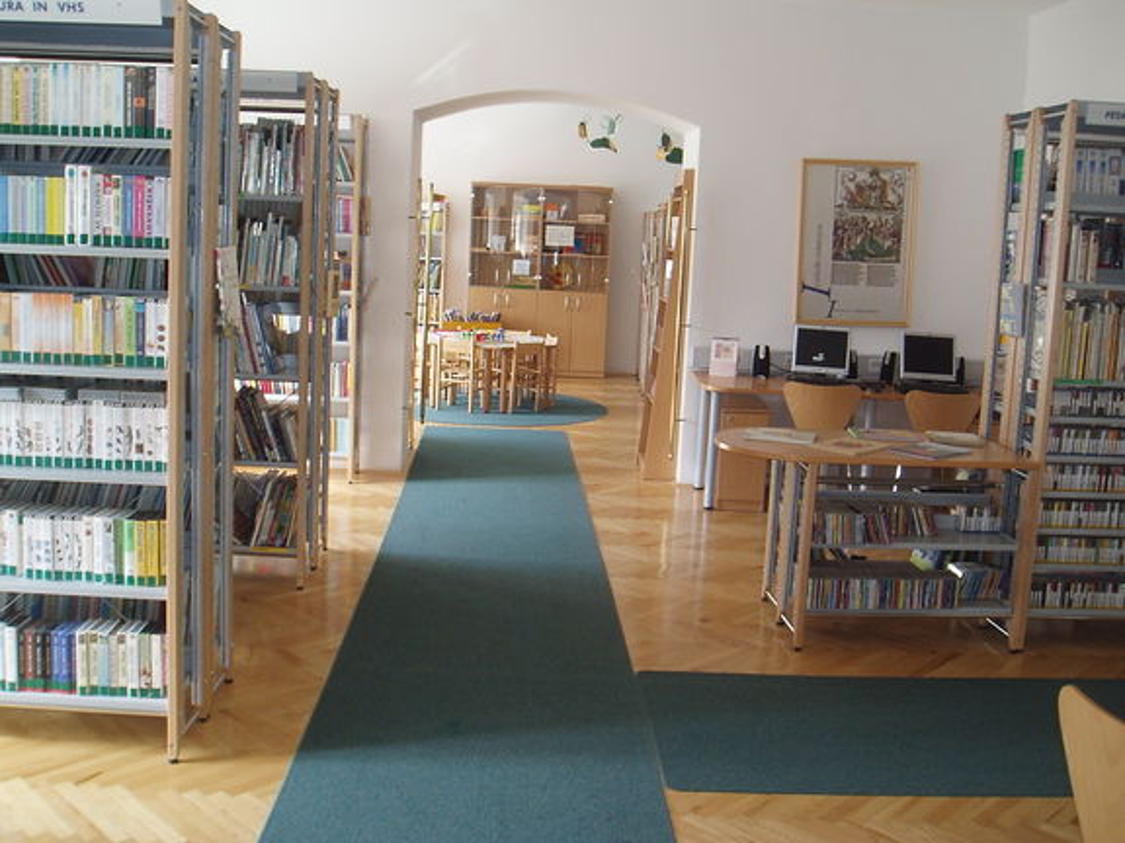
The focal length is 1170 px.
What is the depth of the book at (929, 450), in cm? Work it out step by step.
Opposite edges: (898, 446), (964, 455)
Real size ≈ 29.5 cm
Apparent size = √((964 - 898)² + (455 - 446)²) = 67 px
Distance = focal length × real size / apparent size = 1170 × 29.5 / 67 = 515.1 cm
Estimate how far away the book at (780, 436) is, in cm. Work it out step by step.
Opposite edges: (743, 433), (817, 438)
Real size ≈ 34.1 cm
Apparent size = √((817 - 743)² + (438 - 433)²) = 74 px
Distance = focal length × real size / apparent size = 1170 × 34.1 / 74 = 539.1 cm
